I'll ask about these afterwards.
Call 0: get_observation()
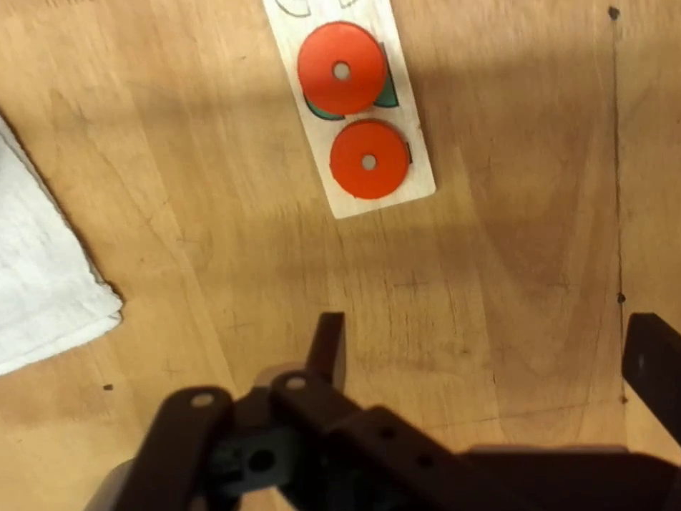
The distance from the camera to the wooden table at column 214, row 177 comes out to 27.5 centimetres.
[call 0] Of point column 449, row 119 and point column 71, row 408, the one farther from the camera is point column 71, row 408.
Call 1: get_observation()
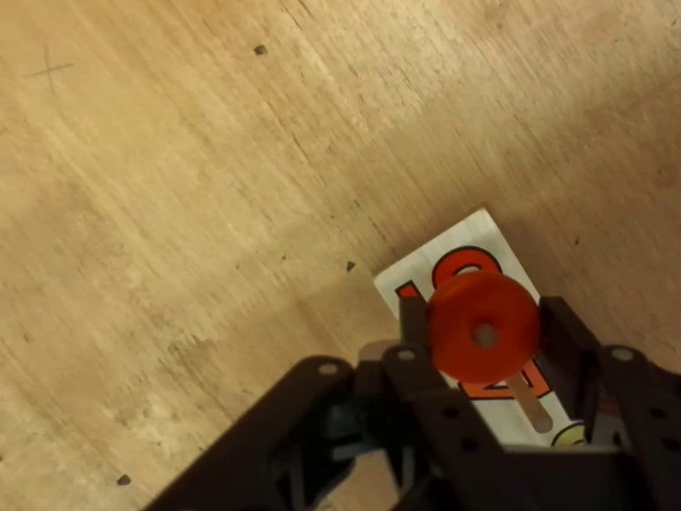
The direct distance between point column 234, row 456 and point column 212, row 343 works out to 14.4 centimetres.
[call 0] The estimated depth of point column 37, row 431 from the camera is 34.5 centimetres.
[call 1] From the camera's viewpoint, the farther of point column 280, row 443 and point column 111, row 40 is point column 111, row 40.
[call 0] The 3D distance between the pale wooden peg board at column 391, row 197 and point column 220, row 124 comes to 9.1 centimetres.
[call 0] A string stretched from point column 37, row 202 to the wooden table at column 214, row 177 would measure 8.9 centimetres.
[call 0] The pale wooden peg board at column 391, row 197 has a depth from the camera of 25.7 centimetres.
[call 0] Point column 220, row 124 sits 26.5 centimetres from the camera.
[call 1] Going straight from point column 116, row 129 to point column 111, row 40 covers 3.4 centimetres.
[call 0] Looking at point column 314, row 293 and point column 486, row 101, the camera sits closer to point column 486, row 101.
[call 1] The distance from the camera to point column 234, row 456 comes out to 9.3 centimetres.
